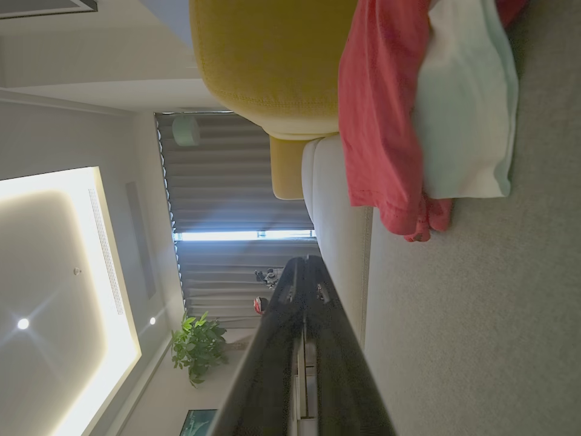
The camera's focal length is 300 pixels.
Is the surface at (223, 212) located more distant from the camera compared to the surface at (551, 345)? True or false? Answer: True
Determine whether the surface at (241, 244) is positioned at a distance of less than 7ft from the camera. True or false? Answer: False
Depth estimate for the surface at (31, 271), please. Use feet. Use a full sentence. Answer: Seen from the camera, the surface at (31, 271) lies at a depth of 7.5ft.
Need depth of the surface at (180, 349) from the camera. Use feet. Use a full sentence. Answer: In this image, the depth of the surface at (180, 349) is roughly 11.5ft.
Hey, which is nearer the camera, the surface at (451, 387) or the surface at (40, 275)? Use a full sentence. Answer: From the camera's viewpoint, the closer of the surface at (451, 387) and the surface at (40, 275) is the surface at (451, 387).
